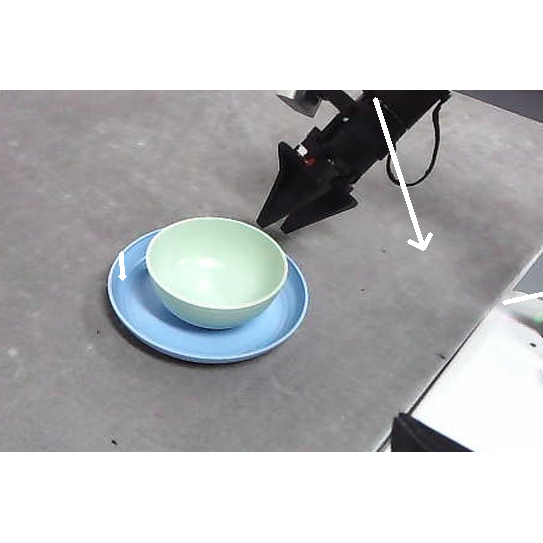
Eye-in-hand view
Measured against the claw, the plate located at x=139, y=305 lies left.
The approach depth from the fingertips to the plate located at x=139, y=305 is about 40.0 cm.
